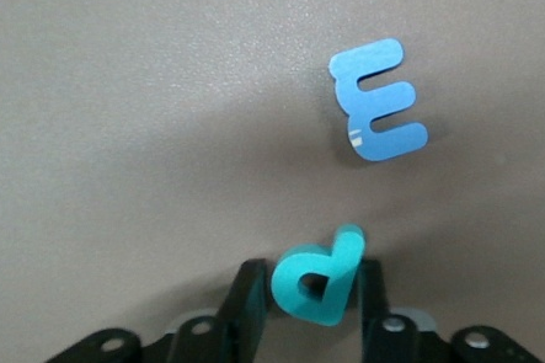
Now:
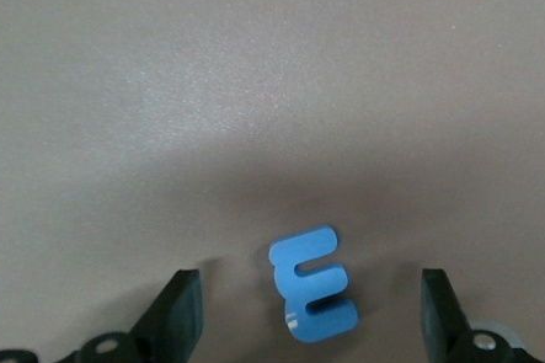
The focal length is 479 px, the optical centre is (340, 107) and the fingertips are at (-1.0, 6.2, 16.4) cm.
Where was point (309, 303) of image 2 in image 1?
[373, 120]
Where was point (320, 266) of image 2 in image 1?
[386, 82]
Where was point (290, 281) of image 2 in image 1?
[353, 95]
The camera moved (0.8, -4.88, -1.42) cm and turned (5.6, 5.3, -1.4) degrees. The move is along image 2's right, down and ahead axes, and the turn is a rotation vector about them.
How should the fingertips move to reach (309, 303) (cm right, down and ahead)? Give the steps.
In image 1: (373, 120)
Lens distortion: small
Without the rotation = (373, 120) rotated by (-5.6, -5.3, 1.4) degrees = (328, 167)
Shift in y = 167 - 303 = -136 px
Pixels from centre = 167 - 107 = 60 px
Depth = (focal length * move down - pixels from centre * move ahead) / shift = (479 * (-4.88) - 60 * (-1.42)) / (-136) = (-2337.52 - (-85.2)) / (-136) = -2252.32 / (-136) = 16.6 cm
Right of the camera = (x - centre x) * depth / focal length = (309 - 340) * 16.6 / 479 = -1.1 cm
Down from the camera = (y - centre y) * depth / focal length = (303 - 107) * 16.6 / 479 = 6.8 cm
Offset = (right, down, depth) - fingertips = (-1.1, 6.8, 16.6) - (-1.0, 6.2, 16.4) = (-0.1, 0.6, 0.2) cm
Between the fingers? yes
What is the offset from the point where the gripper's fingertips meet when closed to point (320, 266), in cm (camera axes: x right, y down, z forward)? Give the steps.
In image 1: (386, 82)
Lens distortion: small
Without the rotation = (386, 82) rotated by (-5.6, -5.3, 1.4) degrees = (342, 129)
Shift in y = 129 - 266 = -137 px
Pixels from centre = 129 - 107 = 22 px
Depth = (focal length * move down - pixels from centre * move ahead) / shift = (479 * (-4.88) - 22 * (-1.42)) / (-137) = (-2337.52 - (-31.24)) / (-137) = -2306.28 / (-137) = 16.8 cm
Right of the camera = (x - centre x) * depth / focal length = (320 - 340) * 16.8 / 479 = -0.7 cm
Down from the camera = (y - centre y) * depth / focal length = (266 - 107) * 16.8 / 479 = 5.6 cm
Offset = (right, down, depth) - fingertips = (-0.7, 5.6, 16.8) - (-1.0, 6.2, 16.4) = (0.3, -0.6, 0.4) cm
Between the fingers? maybe
